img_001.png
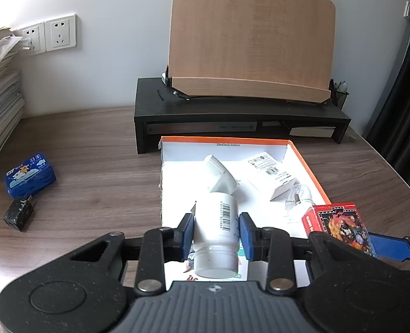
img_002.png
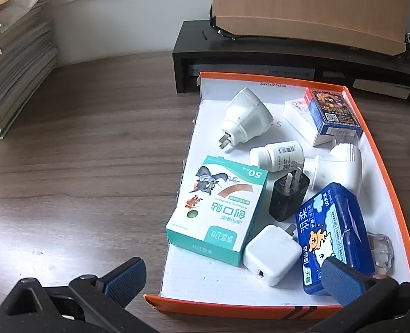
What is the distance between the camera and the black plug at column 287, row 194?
The camera is 246 mm from the black plug at column 287, row 194.
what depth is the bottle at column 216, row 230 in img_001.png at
135 mm from the camera.
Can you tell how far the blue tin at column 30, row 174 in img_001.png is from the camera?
Depth: 278 mm.
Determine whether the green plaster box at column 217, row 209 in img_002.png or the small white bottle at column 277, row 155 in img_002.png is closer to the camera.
It looks like the green plaster box is nearer.
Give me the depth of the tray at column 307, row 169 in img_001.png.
About 332 mm from the camera.
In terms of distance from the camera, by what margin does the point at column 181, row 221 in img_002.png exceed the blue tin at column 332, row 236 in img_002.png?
43 mm farther.
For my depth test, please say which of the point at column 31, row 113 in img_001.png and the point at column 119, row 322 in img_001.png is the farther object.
the point at column 31, row 113 in img_001.png
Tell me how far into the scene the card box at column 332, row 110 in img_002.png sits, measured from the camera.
It's about 334 mm away.
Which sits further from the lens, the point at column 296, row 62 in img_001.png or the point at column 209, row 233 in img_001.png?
Looks like the point at column 296, row 62 in img_001.png.
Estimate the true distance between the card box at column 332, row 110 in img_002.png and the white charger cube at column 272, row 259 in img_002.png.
It comes to 227 mm.
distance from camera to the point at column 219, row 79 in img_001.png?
It's about 403 mm away.
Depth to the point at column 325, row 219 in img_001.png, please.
The point at column 325, row 219 in img_001.png sits about 158 mm away.
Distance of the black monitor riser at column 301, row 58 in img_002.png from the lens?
About 404 mm from the camera.
